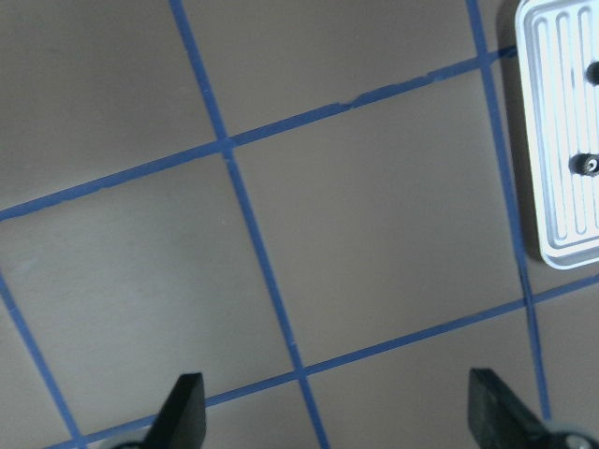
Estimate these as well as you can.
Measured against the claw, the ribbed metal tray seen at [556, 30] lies right.
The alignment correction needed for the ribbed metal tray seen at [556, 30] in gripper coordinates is 8.4 inches to the right and 8.2 inches up.
